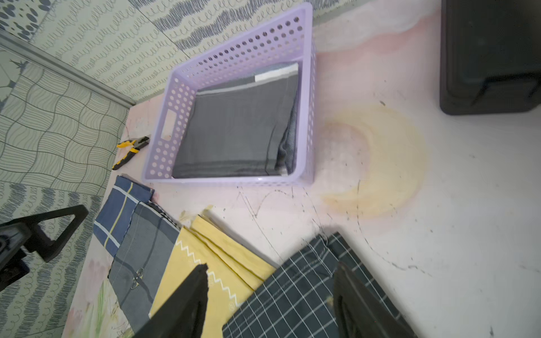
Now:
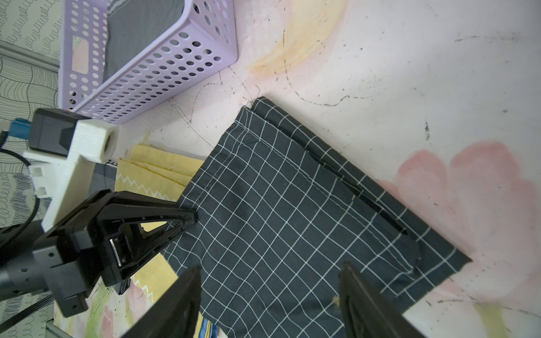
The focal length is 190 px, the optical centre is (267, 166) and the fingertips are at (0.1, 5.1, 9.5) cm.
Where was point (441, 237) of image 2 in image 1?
out of view
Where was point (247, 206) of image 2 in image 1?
[306, 328]
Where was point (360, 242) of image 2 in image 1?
out of view
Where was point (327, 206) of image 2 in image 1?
out of view
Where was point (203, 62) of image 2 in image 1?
[285, 184]
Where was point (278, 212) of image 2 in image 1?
out of view
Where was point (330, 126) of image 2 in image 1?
[396, 286]
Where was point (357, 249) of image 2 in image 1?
out of view
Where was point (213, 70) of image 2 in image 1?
[288, 185]
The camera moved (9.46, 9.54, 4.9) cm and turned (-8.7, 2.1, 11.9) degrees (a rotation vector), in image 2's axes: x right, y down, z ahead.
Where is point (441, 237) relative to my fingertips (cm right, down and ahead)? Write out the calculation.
Match in image 1: out of view, so can't triangulate
Estimated depth: about 12.9 cm
Right of the camera: about 11.8 cm
Down from the camera: about 4.5 cm
From the fingertips = (right, down, depth) - fingertips = (11.8, 4.5, 12.9) - (0.1, 5.1, 9.5) = (11.7, -0.6, 3.4) cm
Would the fingertips close on that exact spot? no
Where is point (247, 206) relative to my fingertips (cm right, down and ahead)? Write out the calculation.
Match in image 1: (306, 328)
Lens distortion: small
Without the rotation = (306, 328) rotated by (8.7, -2.1, -11.9) degrees = (321, 273)
Parallax in x = 321 - 247 = 74 px
Pixels from centre = 321 - 267 = 54 px
Depth = (focal length * move right - pixels from centre * move ahead) / parallax = (190 * 9.46 - 54 * 4.9) / 74 = (1797.4 - 264.6) / 74 = 1532.8 / 74 = 20.7 cm
Right of the camera: about -2.2 cm
Down from the camera: about 4.1 cm
From the fingertips = (right, down, depth) - fingertips = (-2.2, 4.1, 20.7) - (0.1, 5.1, 9.5) = (-2.3, -1.0, 11.2) cm
Would the fingertips close on that exact spot? no
